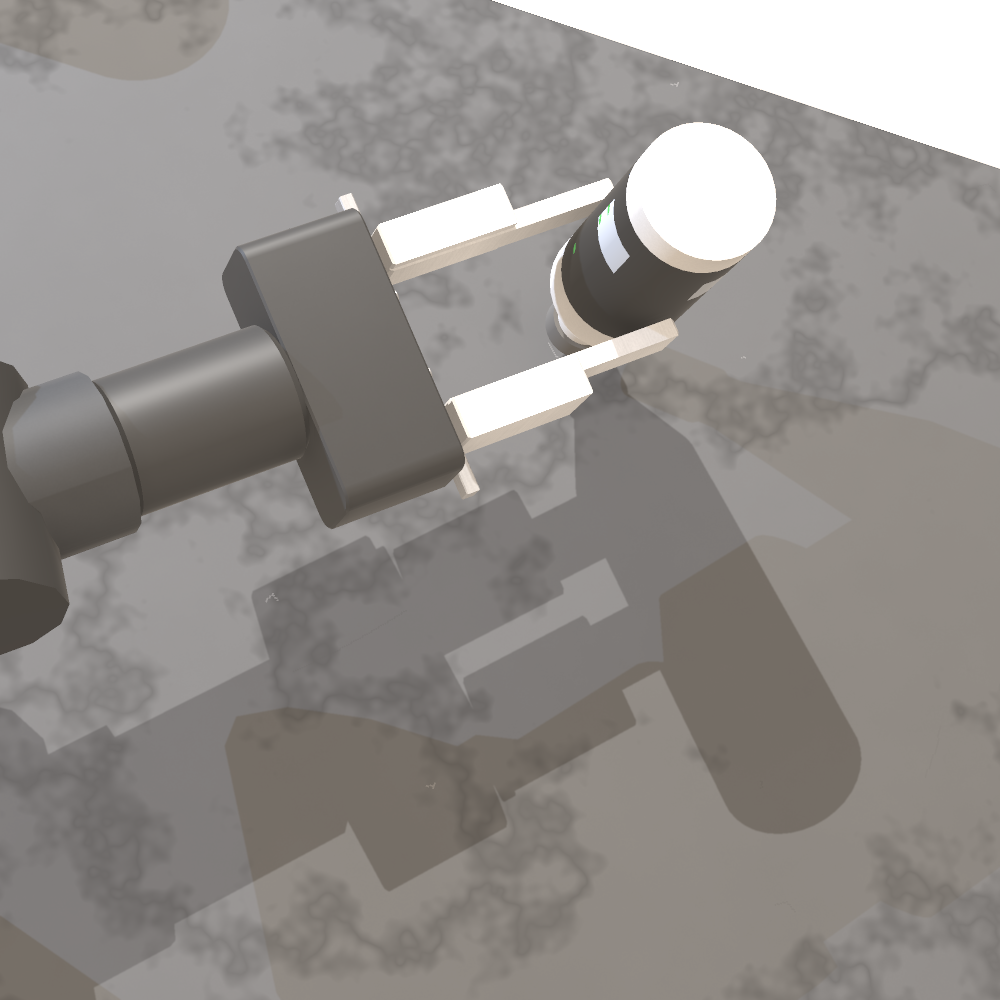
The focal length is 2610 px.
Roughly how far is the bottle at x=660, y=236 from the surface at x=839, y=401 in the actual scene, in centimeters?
21.9 cm
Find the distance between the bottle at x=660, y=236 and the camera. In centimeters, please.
99.8 cm
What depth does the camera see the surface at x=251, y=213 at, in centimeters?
119.5 cm
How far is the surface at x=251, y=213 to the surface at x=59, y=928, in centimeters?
34.1 cm
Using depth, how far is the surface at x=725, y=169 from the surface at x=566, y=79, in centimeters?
24.7 cm
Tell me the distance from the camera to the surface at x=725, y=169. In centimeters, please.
101.3 cm
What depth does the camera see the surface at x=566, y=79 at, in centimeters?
124.2 cm
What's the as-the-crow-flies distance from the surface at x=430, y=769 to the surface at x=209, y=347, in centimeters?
21.0 cm
